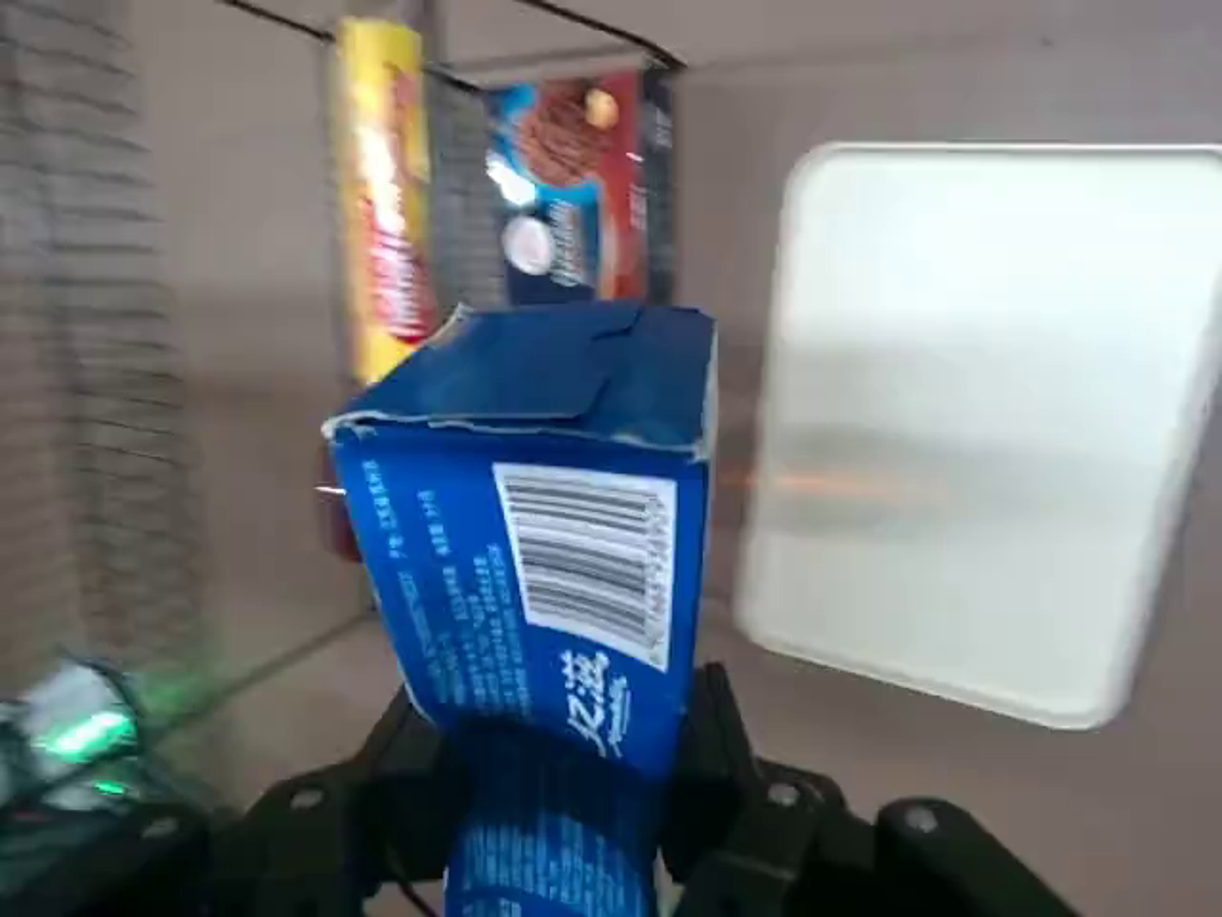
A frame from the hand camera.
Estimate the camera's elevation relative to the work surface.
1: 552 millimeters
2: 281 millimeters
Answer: 1
